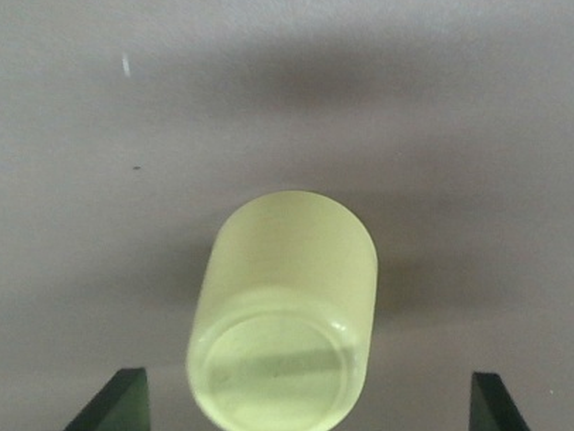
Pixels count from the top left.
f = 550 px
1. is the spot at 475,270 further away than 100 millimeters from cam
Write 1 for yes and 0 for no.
1
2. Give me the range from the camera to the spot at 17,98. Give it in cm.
approx. 23.8 centimeters
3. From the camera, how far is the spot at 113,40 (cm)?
approx. 22.8 centimeters
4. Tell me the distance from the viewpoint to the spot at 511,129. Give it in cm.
approx. 22.5 centimeters
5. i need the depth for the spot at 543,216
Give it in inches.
approx. 9.3 inches
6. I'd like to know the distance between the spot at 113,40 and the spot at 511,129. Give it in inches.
approx. 6.7 inches
